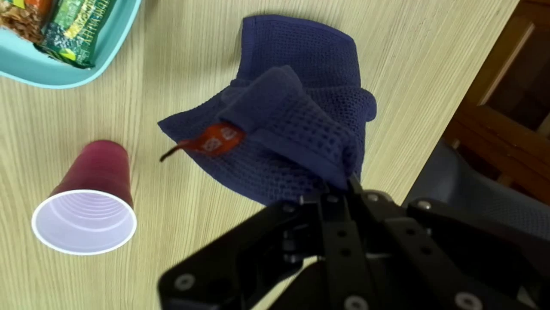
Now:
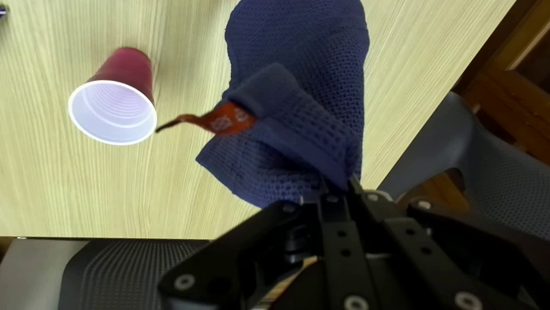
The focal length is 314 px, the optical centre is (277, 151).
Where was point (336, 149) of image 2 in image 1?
moved
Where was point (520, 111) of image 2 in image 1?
[499, 144]
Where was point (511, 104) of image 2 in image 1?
[489, 137]
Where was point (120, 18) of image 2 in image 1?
[91, 112]
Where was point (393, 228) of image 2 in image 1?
on the gripper
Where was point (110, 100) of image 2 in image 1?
[82, 202]
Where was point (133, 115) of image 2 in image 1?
[110, 214]
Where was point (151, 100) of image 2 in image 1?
[128, 200]
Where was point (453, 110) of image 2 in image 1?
[437, 151]
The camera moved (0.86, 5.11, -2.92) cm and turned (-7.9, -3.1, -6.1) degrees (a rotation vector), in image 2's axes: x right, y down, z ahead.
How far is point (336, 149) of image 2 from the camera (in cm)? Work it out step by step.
Match in image 1: it moved, so can't triangulate
Depth ~ 14.5 cm
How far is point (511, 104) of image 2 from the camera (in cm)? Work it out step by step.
Match in image 1: (489, 137)
Lens distortion: small
Corrected for the turn = (489, 137) rotated by (7.9, 3.1, 6.1) degrees = (520, 117)
Disparity in y = 117 - 104 = 13 px
Pixels from centre = 117 - 151 = -34 px
Depth = (focal length * move down - pixels from centre * move ahead) / disparity = (314 * 5.11 - (-34) * (-2.92)) / 13 = (1604.54 - 99.28) / 13 = 1505.26 / 13 = 115.8 cm
